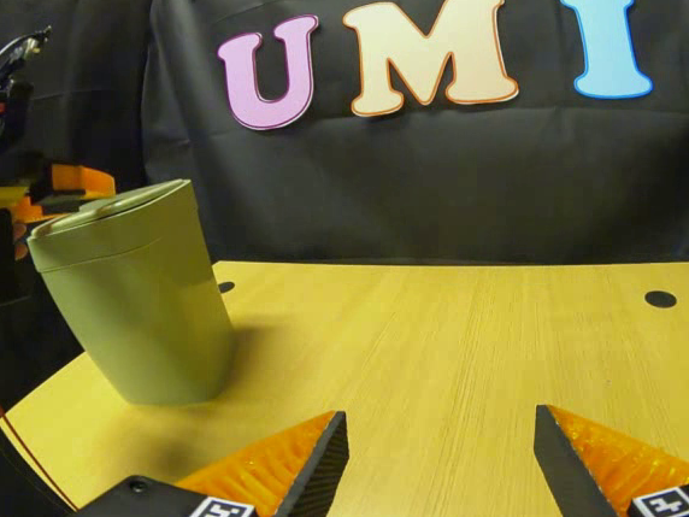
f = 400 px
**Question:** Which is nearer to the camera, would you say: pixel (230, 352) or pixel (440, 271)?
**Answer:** pixel (230, 352)

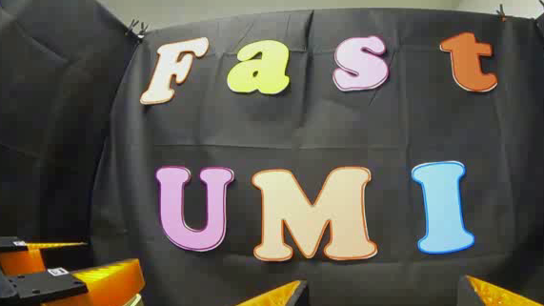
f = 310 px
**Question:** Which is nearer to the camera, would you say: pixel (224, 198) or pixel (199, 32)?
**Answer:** pixel (224, 198)

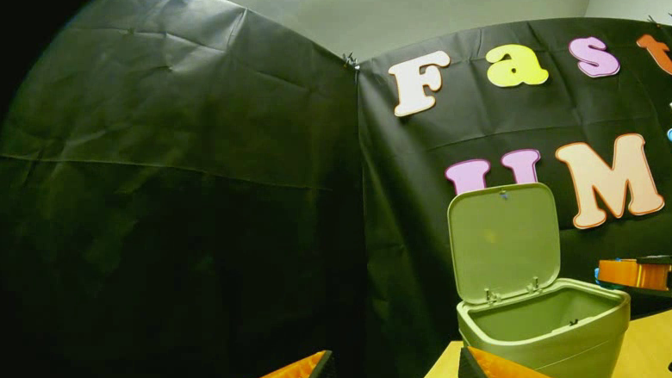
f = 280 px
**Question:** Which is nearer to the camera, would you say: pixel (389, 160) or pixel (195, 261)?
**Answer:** pixel (195, 261)

